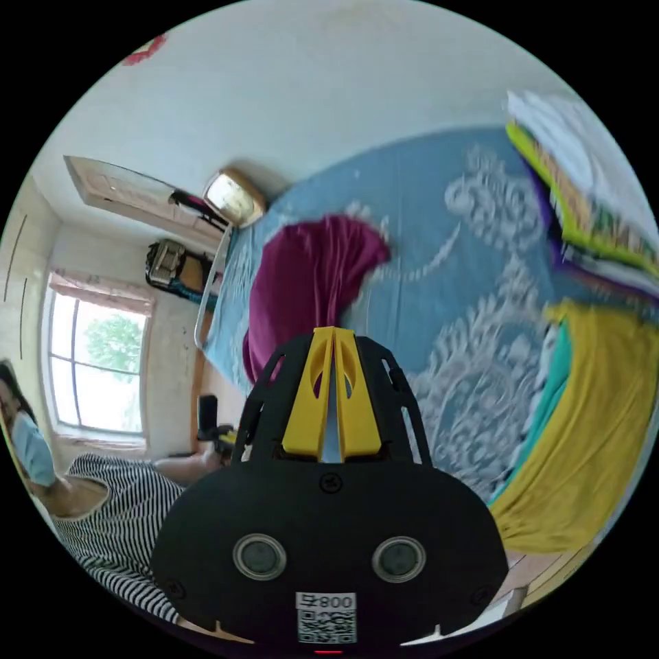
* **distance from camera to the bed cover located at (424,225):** 481 mm
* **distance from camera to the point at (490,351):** 335 mm
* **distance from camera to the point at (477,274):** 373 mm
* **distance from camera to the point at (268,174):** 994 mm
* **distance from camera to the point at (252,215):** 1300 mm
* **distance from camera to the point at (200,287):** 3054 mm
